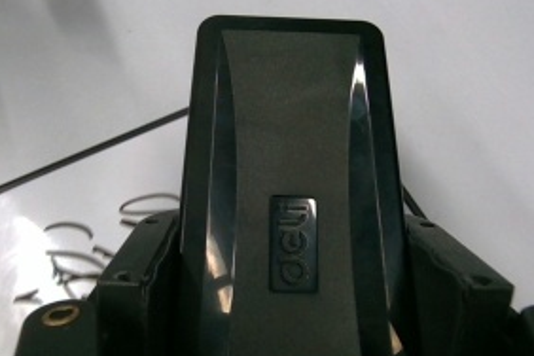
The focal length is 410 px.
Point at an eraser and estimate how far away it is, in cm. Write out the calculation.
Position in the image: (281, 230)
Endpoints: (182, 226), (402, 226)
Apparent size = 402 - 182 = 220 px
Real size ≈ 4.3 cm
Distance = focal length · real size / apparent size = 410 · 4.3 / 220 = 8.0 cm
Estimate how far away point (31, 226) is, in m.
0.146
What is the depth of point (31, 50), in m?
0.181
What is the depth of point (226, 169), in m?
0.081
